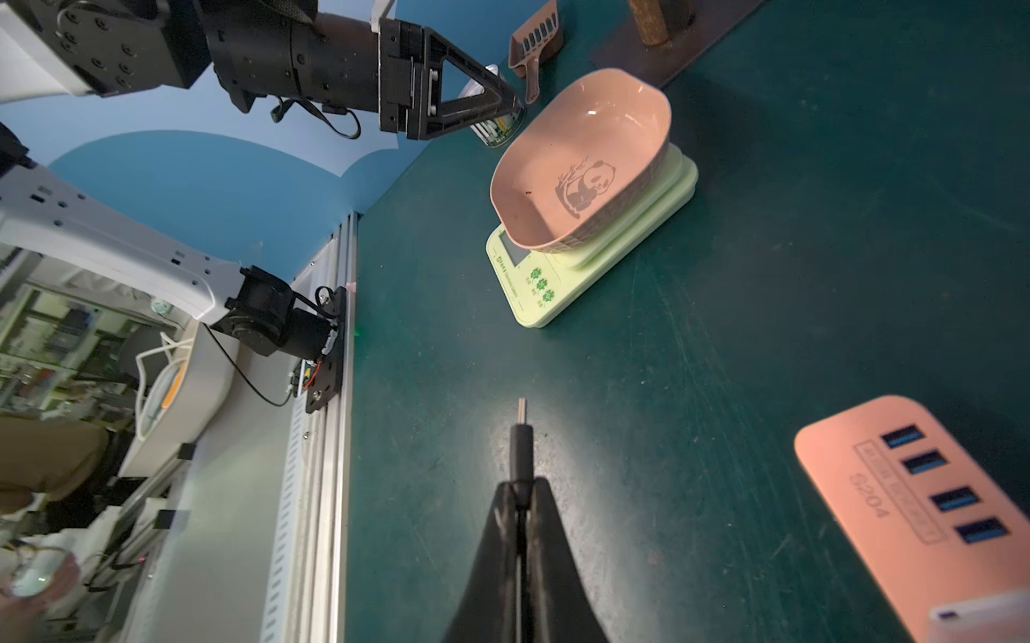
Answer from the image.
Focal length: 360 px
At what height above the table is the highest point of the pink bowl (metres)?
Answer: About 0.068 meters.
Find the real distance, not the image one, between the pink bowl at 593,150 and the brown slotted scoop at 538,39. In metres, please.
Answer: About 0.361 meters.
